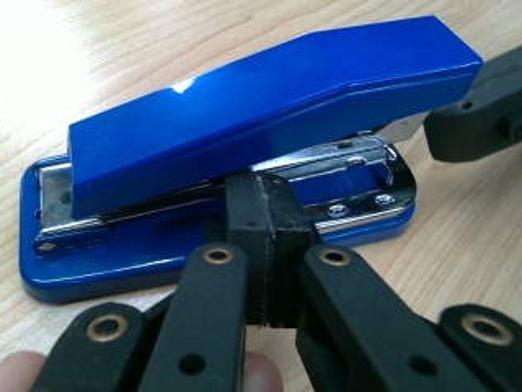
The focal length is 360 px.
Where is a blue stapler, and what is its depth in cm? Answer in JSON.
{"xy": [300, 111], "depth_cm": 8.4}
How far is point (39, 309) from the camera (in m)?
0.103
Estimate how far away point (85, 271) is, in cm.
10.0
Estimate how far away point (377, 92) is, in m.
0.085
